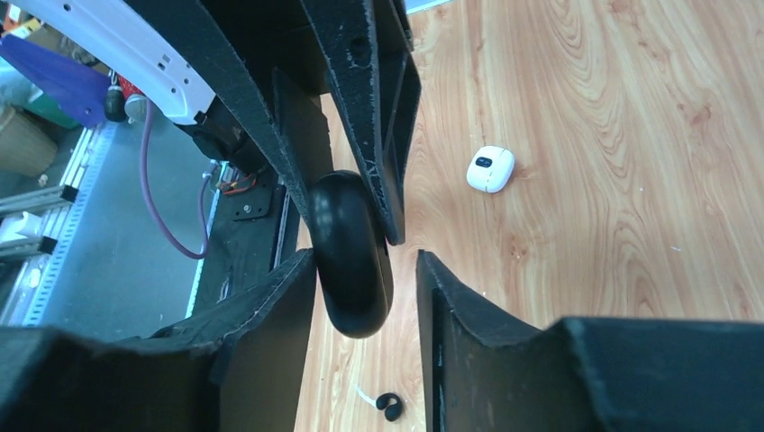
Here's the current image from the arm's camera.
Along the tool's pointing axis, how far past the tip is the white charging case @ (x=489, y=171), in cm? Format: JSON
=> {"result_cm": 22.5}
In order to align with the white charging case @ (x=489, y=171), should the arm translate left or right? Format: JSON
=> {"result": "right"}
